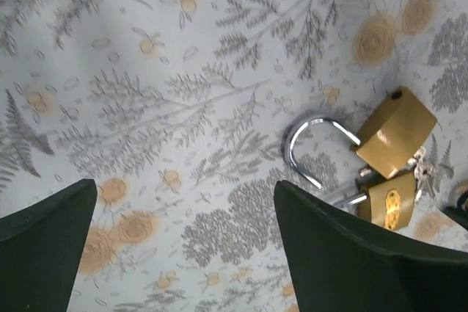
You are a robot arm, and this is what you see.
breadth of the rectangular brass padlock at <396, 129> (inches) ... 2.6
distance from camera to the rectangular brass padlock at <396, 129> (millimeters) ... 258
